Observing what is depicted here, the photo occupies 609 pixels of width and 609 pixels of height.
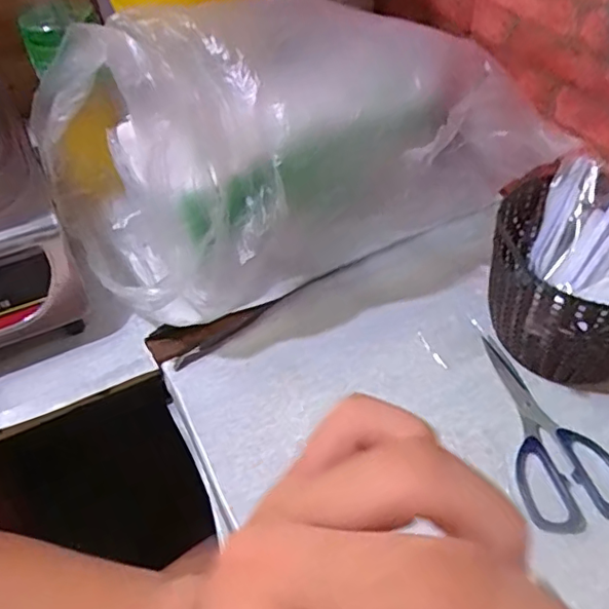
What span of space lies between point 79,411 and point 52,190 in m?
0.20

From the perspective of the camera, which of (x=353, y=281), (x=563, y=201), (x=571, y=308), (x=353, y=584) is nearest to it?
(x=353, y=584)

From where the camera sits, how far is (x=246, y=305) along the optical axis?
0.56 meters

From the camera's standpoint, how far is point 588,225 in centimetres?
47.3

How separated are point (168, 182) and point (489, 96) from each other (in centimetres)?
29.2

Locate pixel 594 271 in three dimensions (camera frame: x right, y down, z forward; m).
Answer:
(0.236, -0.027, 0.470)

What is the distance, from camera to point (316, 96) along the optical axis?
1.739 ft

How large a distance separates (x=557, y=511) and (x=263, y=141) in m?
0.36

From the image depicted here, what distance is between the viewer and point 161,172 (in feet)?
1.44

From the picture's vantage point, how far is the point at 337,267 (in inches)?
23.38

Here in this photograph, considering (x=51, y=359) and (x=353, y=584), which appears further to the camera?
(x=51, y=359)

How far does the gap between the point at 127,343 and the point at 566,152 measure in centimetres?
42.8

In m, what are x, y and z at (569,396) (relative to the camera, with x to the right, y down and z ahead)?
(0.227, 0.079, 0.495)

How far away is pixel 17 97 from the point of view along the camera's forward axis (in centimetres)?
87.5

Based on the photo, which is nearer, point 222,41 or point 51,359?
point 222,41

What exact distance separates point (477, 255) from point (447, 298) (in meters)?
0.07

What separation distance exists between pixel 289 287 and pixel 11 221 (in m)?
0.25

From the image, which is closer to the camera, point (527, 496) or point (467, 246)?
point (527, 496)

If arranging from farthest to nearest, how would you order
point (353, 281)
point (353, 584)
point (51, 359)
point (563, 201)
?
point (353, 281)
point (51, 359)
point (563, 201)
point (353, 584)

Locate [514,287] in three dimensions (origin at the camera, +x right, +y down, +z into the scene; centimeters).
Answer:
(16.4, -1.4, 45.3)

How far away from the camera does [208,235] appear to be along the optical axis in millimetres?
473

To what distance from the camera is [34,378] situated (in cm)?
52.5

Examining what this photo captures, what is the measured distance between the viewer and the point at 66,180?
1.986 feet
